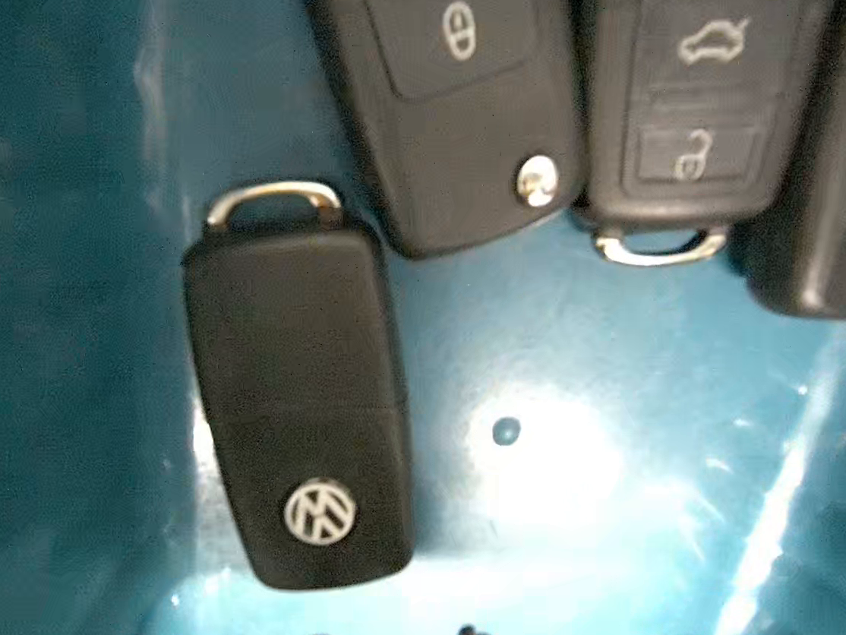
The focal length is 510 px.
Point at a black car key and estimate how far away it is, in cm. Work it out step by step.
Position in the image: (294, 343)
Edge pixels: (266, 184), (336, 586)
Apparent size = √((336 − 266)² + (586 − 184)²) = 408 px
True size ≈ 6.5 cm
Distance from the camera = focal length × true size / apparent size = 510 × 6.5 / 408 = 8.1 cm
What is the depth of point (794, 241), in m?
0.082
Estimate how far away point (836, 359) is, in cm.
10.6
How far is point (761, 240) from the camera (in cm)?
8.8
